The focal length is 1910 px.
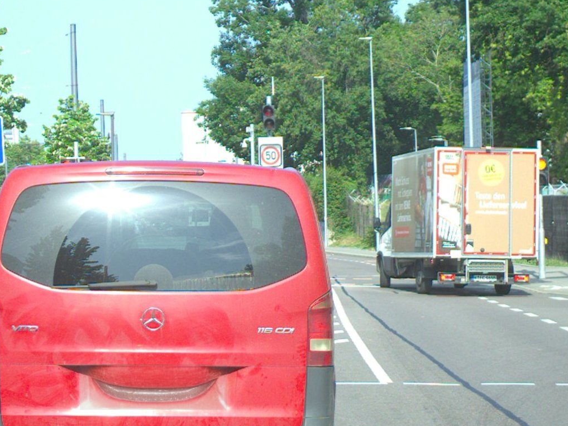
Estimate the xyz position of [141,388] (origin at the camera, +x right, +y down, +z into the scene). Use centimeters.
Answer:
(-67, 83, 904)

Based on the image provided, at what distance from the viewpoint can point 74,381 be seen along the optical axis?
29.6ft

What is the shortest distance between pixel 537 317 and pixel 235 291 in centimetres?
2069

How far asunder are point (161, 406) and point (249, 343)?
61 cm

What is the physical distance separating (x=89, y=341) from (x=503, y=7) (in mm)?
67884

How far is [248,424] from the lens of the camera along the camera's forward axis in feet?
29.7

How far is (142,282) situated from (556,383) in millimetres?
10078

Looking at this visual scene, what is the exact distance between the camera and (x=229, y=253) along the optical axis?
358 inches

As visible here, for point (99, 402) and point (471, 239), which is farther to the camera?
point (471, 239)

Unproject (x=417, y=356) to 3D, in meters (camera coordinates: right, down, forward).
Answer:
(1.49, 1.59, 21.42)

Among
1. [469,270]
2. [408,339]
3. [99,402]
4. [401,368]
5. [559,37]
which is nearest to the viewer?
[99,402]

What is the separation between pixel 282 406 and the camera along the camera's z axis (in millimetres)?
9091

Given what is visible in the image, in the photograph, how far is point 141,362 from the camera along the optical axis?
9047mm

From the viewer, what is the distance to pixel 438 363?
68.2 ft

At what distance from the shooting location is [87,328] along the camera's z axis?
901 centimetres

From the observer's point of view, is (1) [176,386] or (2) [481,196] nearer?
(1) [176,386]

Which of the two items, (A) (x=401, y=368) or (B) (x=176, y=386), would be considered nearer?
(B) (x=176, y=386)

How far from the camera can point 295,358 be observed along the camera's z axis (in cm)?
909

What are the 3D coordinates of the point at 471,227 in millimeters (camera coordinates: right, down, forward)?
(3778, 293, 38876)

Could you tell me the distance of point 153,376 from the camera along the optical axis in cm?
907

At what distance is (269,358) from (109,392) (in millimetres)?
779

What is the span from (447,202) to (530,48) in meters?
38.2

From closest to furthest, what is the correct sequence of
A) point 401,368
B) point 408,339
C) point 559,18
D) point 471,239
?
point 401,368
point 408,339
point 471,239
point 559,18
